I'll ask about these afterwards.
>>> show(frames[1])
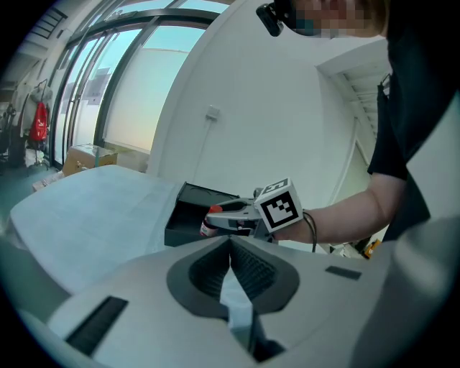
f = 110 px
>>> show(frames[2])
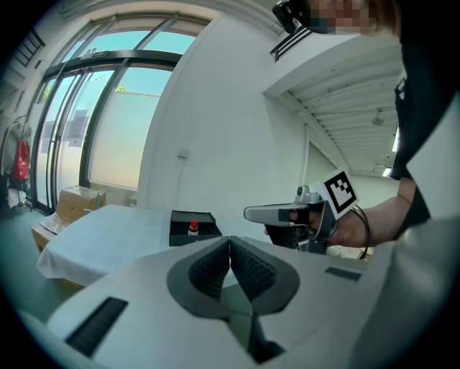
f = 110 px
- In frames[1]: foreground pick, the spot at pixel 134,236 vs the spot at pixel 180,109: spot at pixel 134,236
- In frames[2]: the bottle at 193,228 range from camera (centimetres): 45.7
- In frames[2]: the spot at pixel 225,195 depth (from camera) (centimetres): 122.0
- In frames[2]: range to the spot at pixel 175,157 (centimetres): 96.7
